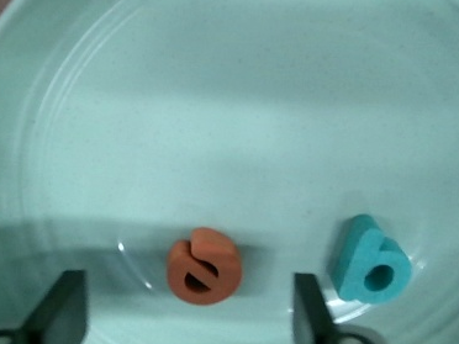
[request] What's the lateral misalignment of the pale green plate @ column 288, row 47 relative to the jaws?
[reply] Right 3 centimeters
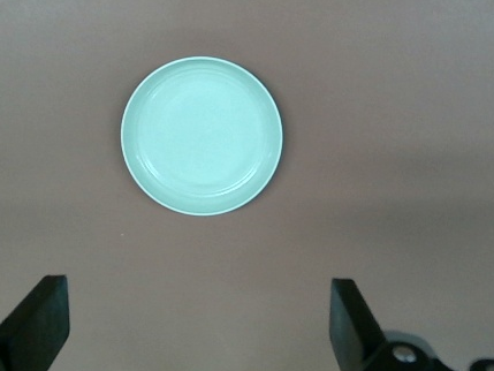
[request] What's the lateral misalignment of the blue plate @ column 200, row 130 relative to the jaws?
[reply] Left 3 centimeters
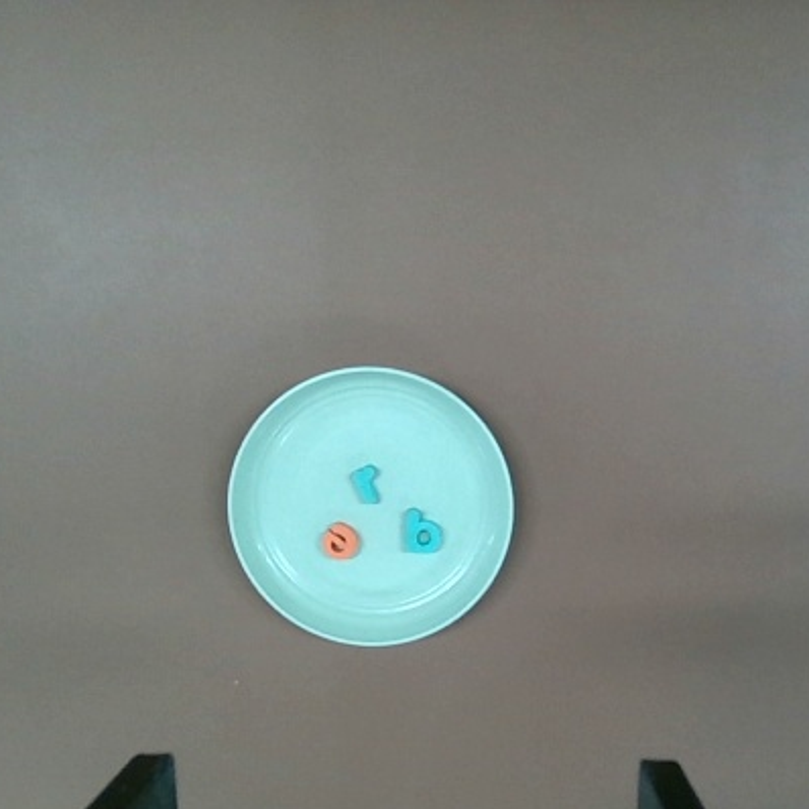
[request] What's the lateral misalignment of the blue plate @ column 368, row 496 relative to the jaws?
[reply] Left 6 centimeters
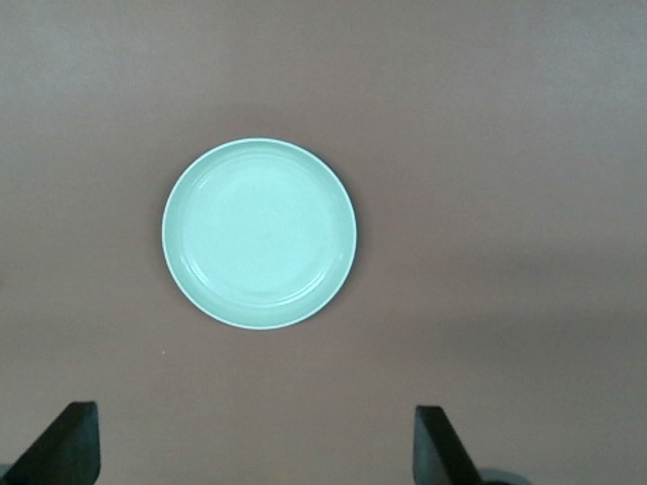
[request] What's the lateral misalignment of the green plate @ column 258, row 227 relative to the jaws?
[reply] Left 3 centimeters
